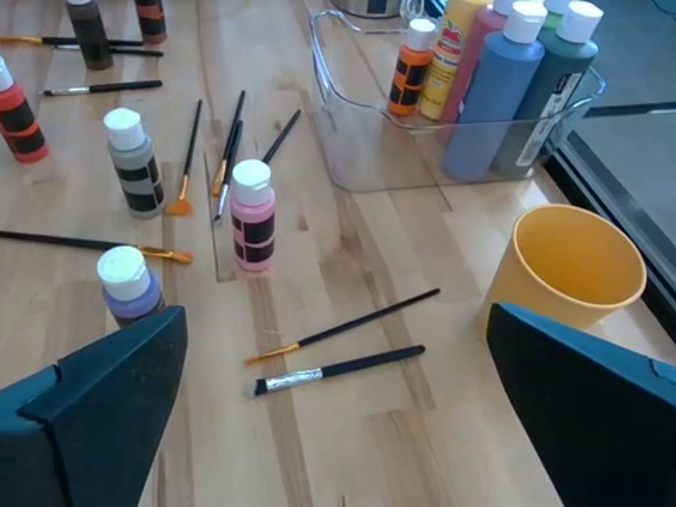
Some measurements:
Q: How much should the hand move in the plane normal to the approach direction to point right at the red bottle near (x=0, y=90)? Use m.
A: 0.278 m left, then 0.047 m up
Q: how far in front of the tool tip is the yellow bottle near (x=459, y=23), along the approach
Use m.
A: 0.390 m
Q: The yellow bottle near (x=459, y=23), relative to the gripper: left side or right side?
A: right
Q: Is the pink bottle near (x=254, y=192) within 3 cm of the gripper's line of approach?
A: no
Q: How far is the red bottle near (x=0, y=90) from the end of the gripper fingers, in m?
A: 0.429 m
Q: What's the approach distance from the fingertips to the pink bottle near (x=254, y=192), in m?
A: 0.215 m
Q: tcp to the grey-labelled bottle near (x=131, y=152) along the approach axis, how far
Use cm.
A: 26.8 cm
